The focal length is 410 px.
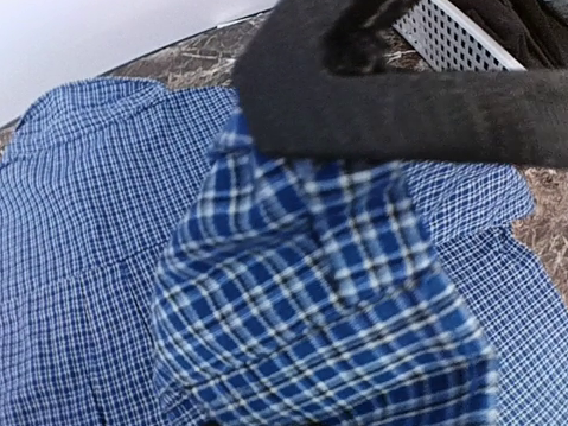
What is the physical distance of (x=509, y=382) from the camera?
0.725 feet

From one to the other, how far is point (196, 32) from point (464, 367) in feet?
1.656

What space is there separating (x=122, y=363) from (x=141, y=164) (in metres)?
0.164

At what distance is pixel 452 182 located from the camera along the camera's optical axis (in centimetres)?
28.3

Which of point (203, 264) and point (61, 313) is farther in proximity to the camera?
point (61, 313)

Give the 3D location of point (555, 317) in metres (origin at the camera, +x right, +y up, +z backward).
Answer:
(0.195, -0.074, -0.241)

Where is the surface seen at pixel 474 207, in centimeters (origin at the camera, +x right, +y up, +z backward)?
(14.2, 0.5, -28.1)

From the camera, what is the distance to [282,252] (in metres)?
0.066

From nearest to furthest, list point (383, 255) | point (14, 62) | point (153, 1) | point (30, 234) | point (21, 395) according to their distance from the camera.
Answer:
point (383, 255)
point (21, 395)
point (30, 234)
point (14, 62)
point (153, 1)

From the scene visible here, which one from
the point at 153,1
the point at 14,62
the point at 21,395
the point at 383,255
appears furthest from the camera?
the point at 153,1

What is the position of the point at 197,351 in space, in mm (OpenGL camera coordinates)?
(-18, -28, -79)

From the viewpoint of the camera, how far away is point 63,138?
0.335 meters

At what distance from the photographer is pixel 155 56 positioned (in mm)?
421

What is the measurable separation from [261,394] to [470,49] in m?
0.318

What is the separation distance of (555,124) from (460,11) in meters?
0.305

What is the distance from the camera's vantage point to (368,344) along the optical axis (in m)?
0.065

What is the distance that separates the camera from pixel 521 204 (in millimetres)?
291

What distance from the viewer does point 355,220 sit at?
59 millimetres

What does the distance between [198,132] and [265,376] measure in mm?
298

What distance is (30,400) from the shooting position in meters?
0.219

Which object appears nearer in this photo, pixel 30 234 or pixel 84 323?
pixel 84 323

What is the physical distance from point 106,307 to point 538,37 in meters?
0.422

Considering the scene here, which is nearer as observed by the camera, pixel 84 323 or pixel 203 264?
pixel 203 264
